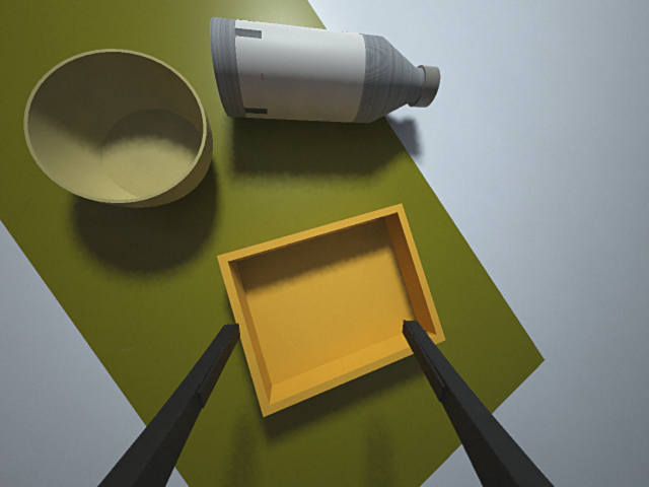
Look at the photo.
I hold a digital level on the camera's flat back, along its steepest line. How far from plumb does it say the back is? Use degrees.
Approximately 80 deg
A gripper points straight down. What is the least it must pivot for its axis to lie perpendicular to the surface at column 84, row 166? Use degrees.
Approximately 66 deg
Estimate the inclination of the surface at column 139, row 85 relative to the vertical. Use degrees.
Approximately 19 deg
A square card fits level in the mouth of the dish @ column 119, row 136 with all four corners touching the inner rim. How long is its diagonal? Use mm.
Approximately 98 mm
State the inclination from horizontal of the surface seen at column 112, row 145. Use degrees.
Approximately 0 deg
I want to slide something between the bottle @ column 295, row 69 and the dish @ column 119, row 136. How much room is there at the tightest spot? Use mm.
Approximately 13 mm
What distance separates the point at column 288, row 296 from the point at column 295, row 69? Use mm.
Approximately 166 mm
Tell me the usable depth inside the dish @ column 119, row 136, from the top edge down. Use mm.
Approximately 39 mm
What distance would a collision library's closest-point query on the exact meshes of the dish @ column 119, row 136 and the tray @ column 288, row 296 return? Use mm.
Approximately 50 mm
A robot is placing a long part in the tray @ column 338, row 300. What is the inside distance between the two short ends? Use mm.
Approximately 134 mm
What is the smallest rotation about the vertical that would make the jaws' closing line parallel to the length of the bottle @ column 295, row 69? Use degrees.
Approximately 2 deg
